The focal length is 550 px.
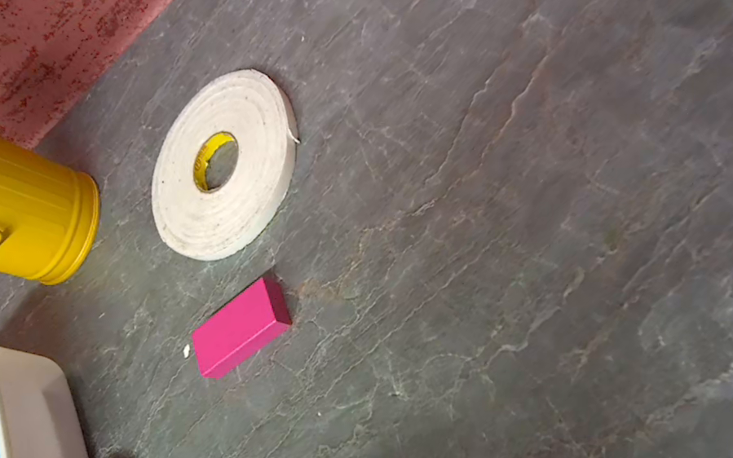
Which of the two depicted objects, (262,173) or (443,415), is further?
(262,173)

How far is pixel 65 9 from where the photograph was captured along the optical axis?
469 millimetres

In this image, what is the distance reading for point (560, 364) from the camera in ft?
0.759

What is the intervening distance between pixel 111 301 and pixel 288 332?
17.0 cm

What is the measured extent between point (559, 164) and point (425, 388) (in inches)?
4.60

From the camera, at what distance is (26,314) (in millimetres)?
455

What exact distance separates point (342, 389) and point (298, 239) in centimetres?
8.9

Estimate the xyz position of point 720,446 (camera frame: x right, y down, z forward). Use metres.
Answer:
(0.128, 0.074, 0.195)

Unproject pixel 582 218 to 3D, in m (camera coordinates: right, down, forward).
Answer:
(0.096, -0.004, 0.245)

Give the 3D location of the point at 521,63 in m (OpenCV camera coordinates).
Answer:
(0.079, -0.078, 0.284)

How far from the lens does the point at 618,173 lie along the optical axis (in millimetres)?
243

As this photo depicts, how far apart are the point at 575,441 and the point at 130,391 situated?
0.284 metres

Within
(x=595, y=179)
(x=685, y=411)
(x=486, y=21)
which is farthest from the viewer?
(x=486, y=21)

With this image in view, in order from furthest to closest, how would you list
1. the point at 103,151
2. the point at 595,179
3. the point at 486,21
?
the point at 103,151 → the point at 486,21 → the point at 595,179

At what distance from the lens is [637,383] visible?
215 mm

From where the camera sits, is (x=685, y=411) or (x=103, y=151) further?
(x=103, y=151)

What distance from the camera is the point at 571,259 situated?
24.2 cm

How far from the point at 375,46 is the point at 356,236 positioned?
0.113 meters

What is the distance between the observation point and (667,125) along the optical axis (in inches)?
9.38

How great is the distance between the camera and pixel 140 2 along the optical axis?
492 mm

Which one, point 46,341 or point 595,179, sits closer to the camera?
point 595,179

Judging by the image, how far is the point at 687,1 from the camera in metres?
0.249

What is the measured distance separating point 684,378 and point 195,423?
0.261 meters
